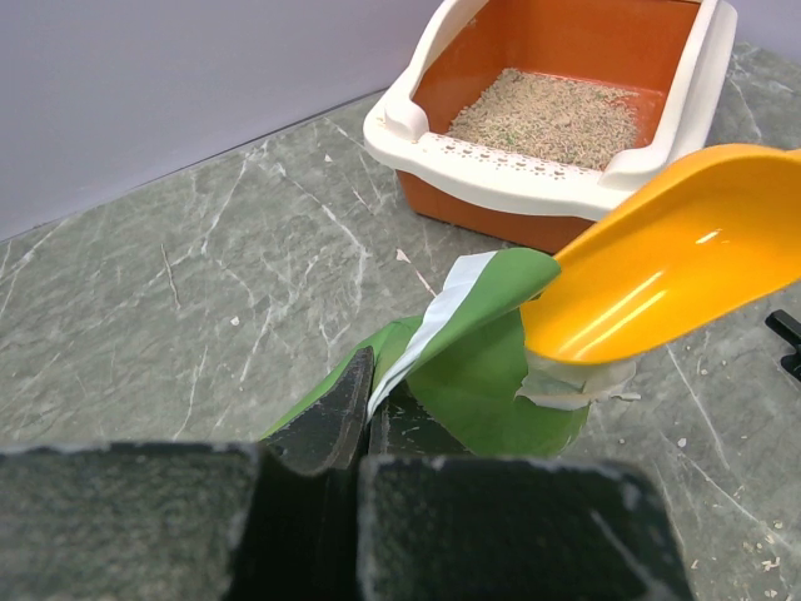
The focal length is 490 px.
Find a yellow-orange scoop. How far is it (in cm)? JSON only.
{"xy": [705, 241], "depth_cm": 17.8}
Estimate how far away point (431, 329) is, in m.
0.123
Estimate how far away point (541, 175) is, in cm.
39.2
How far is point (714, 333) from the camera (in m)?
0.414
